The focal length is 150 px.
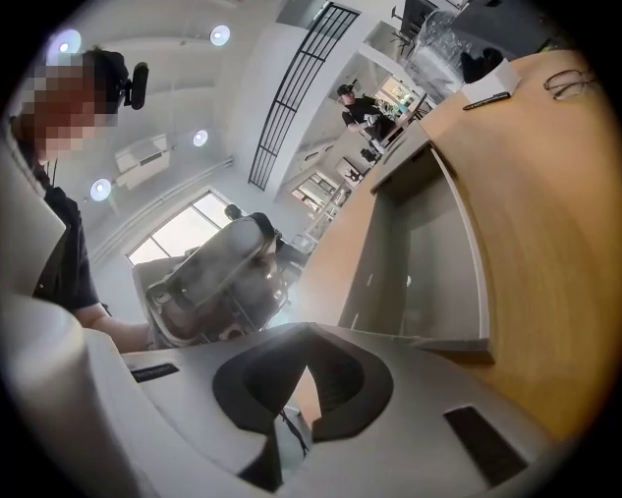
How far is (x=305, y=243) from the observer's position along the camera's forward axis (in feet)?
17.960

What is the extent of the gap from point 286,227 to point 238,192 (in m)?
2.448

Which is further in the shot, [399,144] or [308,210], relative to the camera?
[308,210]

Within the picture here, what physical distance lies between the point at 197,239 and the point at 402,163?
18.336 feet

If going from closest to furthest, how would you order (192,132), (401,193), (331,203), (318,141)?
(401,193) < (331,203) < (192,132) < (318,141)

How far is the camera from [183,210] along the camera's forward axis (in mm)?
4254

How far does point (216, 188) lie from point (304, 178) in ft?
14.997

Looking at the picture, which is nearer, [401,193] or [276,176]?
[401,193]

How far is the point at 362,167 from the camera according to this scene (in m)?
7.955

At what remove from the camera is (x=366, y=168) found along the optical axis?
790.4 cm

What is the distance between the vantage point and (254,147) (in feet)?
15.420

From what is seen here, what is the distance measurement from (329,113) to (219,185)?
496.7 centimetres

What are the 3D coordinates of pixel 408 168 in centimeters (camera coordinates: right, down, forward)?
(14.8, -12.2, 18.5)

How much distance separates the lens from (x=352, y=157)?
25.440 ft

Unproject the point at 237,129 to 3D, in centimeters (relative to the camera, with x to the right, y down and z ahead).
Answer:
(-278.1, -451.9, 431.7)

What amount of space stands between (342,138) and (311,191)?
358.5 cm

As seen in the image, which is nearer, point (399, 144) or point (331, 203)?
point (399, 144)

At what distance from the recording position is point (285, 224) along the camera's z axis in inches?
228.57

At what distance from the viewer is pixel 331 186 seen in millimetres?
8594

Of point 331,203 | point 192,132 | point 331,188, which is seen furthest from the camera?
point 331,188

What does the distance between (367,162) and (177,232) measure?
31.802 ft

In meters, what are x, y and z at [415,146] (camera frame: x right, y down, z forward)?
(0.158, -0.154, 0.170)

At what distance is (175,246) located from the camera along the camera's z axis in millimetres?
3708
